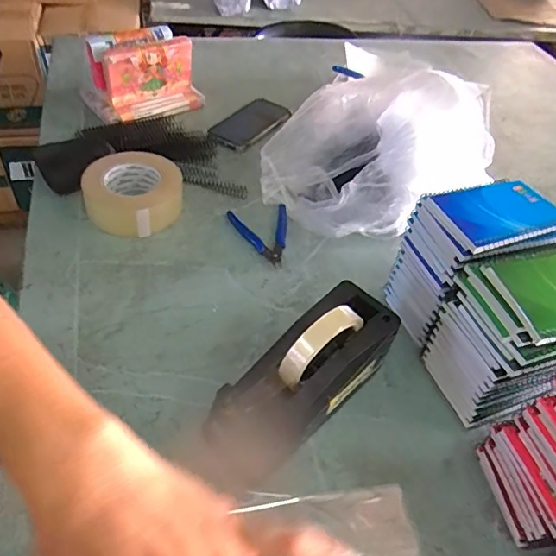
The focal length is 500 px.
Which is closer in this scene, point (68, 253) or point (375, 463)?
point (375, 463)

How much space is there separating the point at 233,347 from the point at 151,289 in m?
0.132

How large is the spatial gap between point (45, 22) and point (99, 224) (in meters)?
1.390

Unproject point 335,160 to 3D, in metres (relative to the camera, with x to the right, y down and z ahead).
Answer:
(0.087, -0.178, 0.748)

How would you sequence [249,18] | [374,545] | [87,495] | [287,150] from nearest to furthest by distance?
[87,495], [374,545], [287,150], [249,18]

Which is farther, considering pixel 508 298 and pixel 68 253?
pixel 68 253

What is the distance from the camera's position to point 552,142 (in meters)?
1.066

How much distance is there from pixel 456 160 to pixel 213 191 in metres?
0.358

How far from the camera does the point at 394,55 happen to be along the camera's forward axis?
1077mm

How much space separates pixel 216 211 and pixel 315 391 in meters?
0.349

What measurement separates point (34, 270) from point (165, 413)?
264 millimetres

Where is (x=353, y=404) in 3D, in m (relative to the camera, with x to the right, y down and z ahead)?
(0.082, 0.137, 0.535)

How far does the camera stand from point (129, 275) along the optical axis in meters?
0.628

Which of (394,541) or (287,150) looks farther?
(287,150)

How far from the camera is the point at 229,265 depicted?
2.117 ft

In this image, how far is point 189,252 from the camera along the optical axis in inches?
25.71

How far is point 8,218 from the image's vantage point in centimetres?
192.4

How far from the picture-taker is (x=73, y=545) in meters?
0.195

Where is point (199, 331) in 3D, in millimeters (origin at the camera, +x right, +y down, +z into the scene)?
(-90, 61, 573)

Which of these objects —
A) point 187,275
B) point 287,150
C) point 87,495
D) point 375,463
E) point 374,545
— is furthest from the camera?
point 287,150

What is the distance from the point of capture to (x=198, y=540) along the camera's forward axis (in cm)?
20.7

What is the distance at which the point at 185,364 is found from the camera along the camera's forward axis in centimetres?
54.5

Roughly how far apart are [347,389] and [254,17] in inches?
64.75
